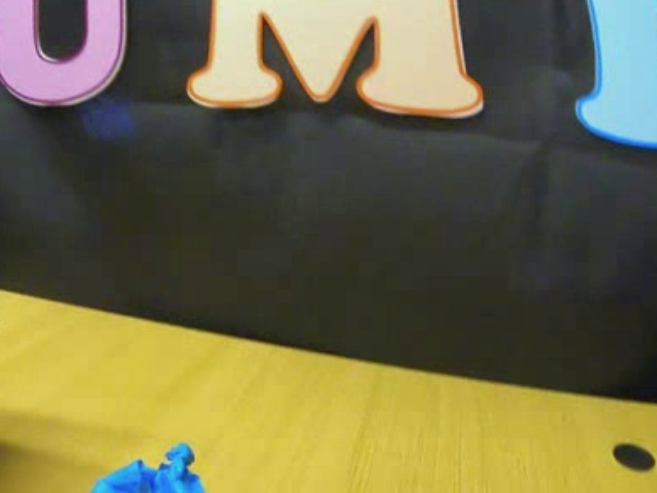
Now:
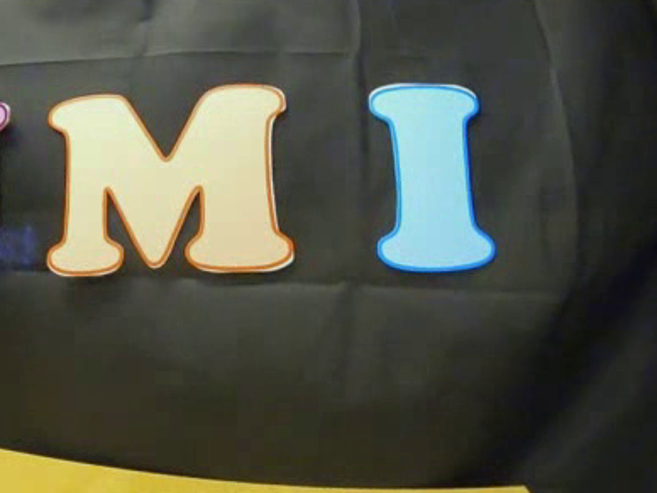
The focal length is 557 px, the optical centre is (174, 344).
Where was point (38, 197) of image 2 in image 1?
[175, 24]
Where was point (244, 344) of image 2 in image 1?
[421, 203]
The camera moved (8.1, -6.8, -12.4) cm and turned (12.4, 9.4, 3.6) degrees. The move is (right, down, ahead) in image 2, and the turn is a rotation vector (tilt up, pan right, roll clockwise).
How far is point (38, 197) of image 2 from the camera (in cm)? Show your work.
Match in image 1: (175, 24)
Lens distortion: too large to triangulate
Depth ≈ 83.1 cm
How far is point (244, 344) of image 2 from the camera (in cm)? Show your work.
Match in image 1: (421, 203)
Lens distortion: too large to triangulate
Depth ≈ 79.6 cm
